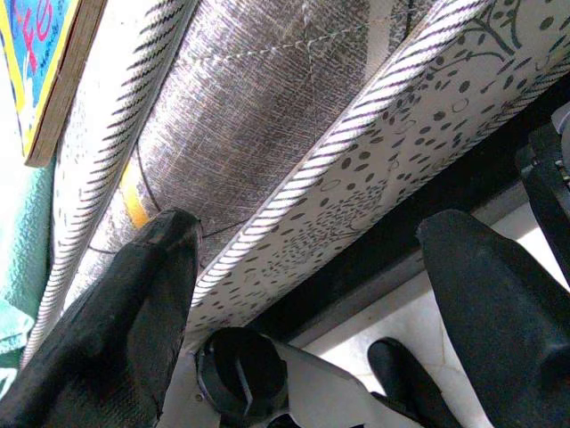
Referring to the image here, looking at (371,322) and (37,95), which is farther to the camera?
(371,322)

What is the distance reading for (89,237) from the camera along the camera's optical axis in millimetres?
173

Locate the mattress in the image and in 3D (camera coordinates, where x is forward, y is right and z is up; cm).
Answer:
(294, 115), at (12.1, 0.3, 3.3)

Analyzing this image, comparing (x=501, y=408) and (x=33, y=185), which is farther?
(x=33, y=185)

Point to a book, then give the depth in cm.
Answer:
[40, 72], 17.7 cm

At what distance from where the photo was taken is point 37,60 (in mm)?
178

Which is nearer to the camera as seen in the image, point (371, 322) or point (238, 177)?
point (238, 177)

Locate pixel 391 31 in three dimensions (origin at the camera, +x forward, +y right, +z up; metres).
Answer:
(0.104, 0.032, 0.053)

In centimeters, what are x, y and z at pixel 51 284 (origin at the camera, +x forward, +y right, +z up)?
(19.9, -13.1, -4.1)

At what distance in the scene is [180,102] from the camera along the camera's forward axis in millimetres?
114

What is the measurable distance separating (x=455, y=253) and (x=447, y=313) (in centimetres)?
1.6

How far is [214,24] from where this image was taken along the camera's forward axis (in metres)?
0.10

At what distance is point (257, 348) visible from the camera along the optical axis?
0.922 feet

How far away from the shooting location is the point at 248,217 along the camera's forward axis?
6.22 inches

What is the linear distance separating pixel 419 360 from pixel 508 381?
0.55 meters

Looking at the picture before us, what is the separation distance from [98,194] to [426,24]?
13.6cm

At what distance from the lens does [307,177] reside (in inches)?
5.50

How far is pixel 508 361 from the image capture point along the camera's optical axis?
2.56 inches

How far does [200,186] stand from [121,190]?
0.04 metres
